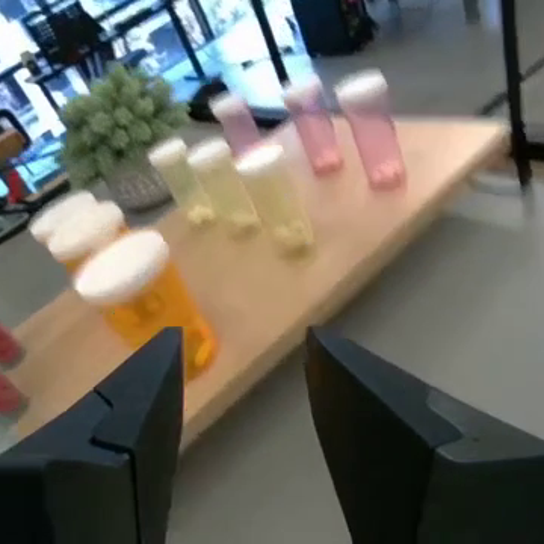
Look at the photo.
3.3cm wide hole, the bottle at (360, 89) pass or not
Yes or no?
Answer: yes
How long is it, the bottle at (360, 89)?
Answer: 6.8cm end to end.
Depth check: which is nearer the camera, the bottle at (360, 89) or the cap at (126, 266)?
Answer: the cap
